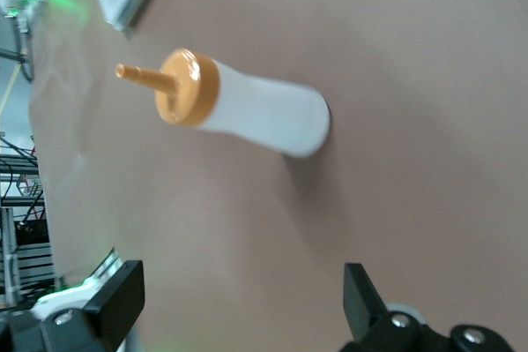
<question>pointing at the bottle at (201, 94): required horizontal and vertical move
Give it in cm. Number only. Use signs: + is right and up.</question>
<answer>-3.3, +8.5</answer>
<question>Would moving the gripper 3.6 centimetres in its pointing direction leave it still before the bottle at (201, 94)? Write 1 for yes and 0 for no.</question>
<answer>1</answer>
